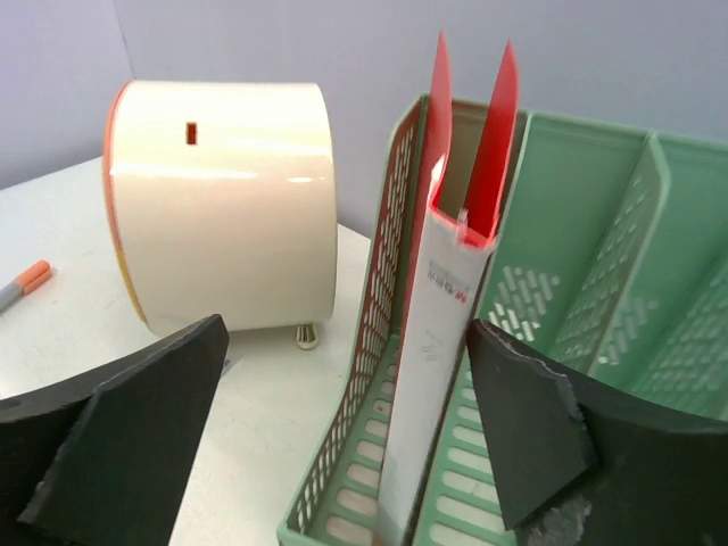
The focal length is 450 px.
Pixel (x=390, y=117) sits 21.7 in from the camera.
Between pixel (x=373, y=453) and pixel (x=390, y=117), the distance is 15.3 in.
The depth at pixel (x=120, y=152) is 12.9 in.
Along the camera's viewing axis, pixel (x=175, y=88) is 15.3 in out.
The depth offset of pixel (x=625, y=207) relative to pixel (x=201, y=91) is -2.6 in.
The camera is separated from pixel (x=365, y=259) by 24.8 in.
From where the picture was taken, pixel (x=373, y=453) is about 16.1 in away.
